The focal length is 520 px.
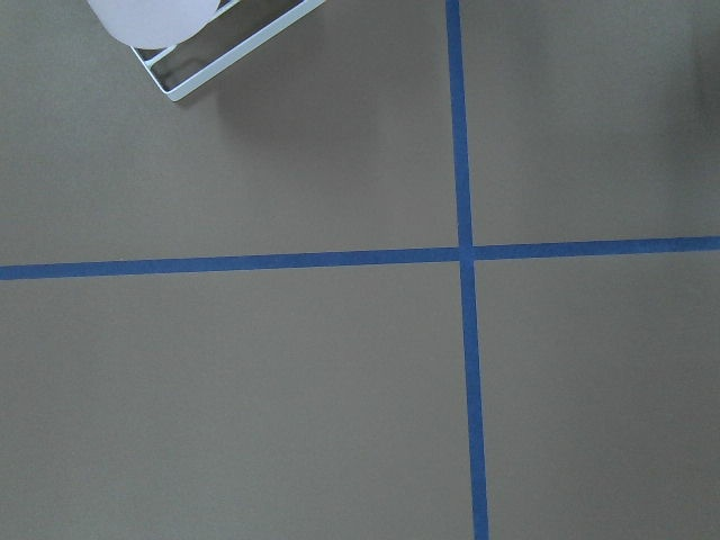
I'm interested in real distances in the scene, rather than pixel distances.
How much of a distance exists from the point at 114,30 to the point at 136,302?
17.4 centimetres

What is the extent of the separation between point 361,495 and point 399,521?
0.101ft

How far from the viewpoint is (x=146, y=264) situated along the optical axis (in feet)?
1.21

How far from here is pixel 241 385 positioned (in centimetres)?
36.1

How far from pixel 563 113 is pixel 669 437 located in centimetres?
23.3

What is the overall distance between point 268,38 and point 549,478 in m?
0.36

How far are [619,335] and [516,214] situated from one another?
10.8cm

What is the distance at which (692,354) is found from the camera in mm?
354

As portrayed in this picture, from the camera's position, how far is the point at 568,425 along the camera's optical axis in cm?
35.4

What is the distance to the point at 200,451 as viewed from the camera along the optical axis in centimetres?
35.9

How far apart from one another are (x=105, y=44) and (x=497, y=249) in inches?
12.54

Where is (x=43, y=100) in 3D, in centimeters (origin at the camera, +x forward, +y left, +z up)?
(37.8, 23.0, 12.5)

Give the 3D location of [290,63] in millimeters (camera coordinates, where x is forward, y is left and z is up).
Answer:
(375, 50, 150)

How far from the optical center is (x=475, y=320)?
1.180ft

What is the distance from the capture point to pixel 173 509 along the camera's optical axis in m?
0.36

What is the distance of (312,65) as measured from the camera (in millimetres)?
374

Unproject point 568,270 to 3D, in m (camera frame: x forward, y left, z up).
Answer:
(0.360, -0.143, 0.002)

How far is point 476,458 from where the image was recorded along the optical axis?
0.35m
